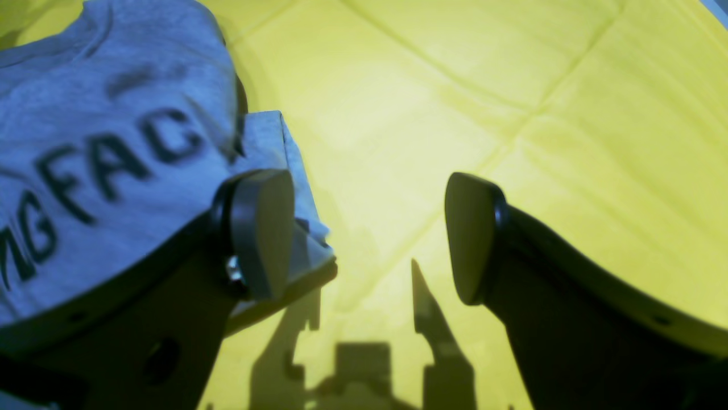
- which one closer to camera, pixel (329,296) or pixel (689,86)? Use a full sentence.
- Measured from the camera, the closer of pixel (329,296) and pixel (689,86) is pixel (329,296).
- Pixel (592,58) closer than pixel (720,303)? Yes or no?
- no
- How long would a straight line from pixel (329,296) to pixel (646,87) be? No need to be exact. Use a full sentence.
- As the crow flies, pixel (329,296) to pixel (646,87) is 32 centimetres.
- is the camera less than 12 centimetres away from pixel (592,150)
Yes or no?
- no
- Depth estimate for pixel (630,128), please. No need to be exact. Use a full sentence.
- The camera is separated from pixel (630,128) by 25 centimetres.
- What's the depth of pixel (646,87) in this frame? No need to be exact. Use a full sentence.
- Relative to the camera, pixel (646,87) sits at a depth of 27 centimetres.
